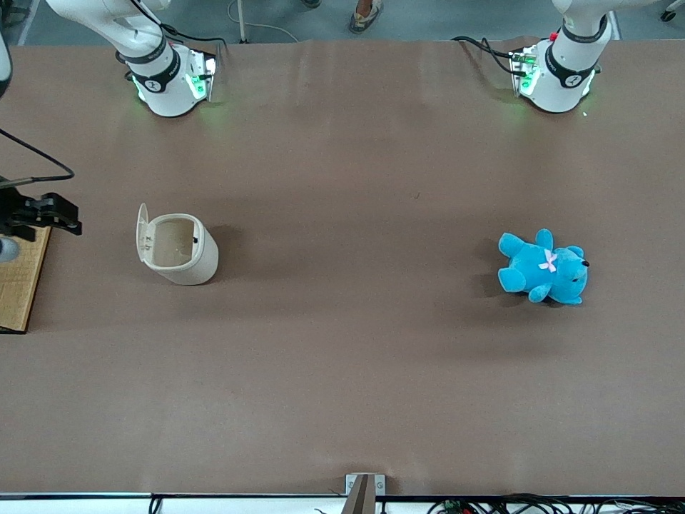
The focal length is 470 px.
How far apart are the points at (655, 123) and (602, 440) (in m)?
0.844
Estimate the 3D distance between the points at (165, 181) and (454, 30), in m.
1.848
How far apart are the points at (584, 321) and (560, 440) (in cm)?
26.7
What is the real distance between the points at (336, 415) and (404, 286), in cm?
32.8
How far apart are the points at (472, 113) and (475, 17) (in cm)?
150.0
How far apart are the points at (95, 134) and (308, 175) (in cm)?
59.9
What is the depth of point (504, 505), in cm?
94.8
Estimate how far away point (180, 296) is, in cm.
112.0
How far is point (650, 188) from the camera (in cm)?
118.4
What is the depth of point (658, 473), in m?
0.957
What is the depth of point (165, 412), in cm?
101.9
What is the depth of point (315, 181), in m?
1.215
